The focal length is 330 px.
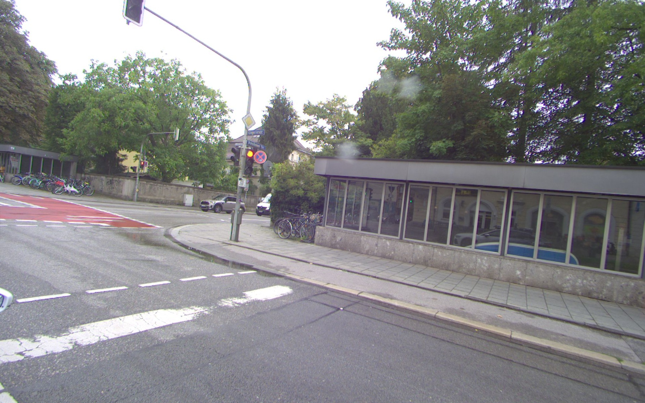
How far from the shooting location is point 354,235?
1124cm

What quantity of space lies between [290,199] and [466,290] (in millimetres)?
11746

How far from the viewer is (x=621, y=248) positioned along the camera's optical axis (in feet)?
30.0

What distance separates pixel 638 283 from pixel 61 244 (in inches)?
511

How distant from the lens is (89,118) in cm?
2365

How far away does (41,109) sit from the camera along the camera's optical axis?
127ft

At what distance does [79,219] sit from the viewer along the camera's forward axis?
12.1 m

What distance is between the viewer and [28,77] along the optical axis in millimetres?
37009

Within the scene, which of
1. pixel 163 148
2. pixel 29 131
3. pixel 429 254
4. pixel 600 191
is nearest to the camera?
pixel 600 191

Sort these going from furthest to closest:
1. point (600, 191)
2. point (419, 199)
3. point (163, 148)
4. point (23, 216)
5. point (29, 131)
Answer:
point (29, 131) > point (163, 148) > point (419, 199) > point (23, 216) > point (600, 191)

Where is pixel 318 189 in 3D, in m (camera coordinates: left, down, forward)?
(0.29, -1.03, 16.84)

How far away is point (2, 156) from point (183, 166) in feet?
50.6

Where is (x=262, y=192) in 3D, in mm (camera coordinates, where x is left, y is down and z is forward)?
(8585, -2445, 46148)

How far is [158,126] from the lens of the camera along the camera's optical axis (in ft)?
93.3

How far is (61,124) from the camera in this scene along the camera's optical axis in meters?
32.1

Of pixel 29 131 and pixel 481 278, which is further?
pixel 29 131

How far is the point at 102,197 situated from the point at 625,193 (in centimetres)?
3101

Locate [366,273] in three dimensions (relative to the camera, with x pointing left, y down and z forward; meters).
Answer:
(-1.04, 1.49, 8.10)

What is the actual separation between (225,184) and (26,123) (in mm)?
23091

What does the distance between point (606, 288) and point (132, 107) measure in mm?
28625

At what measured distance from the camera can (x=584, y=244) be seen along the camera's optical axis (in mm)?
11207

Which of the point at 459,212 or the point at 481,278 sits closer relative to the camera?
the point at 481,278

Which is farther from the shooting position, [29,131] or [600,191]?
[29,131]
